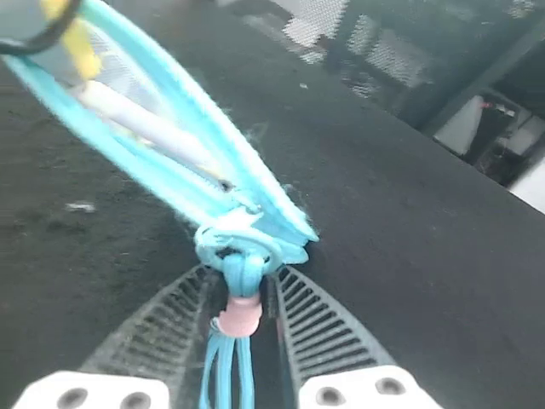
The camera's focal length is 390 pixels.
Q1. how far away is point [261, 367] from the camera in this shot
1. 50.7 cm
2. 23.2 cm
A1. 2

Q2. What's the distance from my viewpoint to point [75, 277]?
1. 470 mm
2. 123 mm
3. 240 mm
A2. 3

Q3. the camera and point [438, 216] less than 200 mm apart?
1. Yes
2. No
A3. 2

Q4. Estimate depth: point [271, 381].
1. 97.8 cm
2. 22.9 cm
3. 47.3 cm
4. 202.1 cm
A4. 2

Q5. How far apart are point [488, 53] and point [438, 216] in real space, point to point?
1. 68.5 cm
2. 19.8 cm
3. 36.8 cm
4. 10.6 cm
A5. 2

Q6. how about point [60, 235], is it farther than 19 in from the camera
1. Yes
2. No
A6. 2

